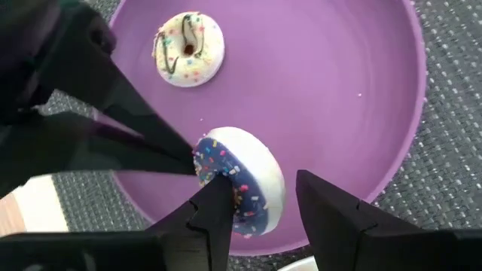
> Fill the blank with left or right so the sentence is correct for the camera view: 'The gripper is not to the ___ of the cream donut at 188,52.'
left
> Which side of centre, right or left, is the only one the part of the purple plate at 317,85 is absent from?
left
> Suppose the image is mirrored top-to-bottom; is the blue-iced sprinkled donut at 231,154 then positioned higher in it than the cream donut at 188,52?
yes
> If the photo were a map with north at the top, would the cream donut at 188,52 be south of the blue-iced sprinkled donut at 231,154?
no
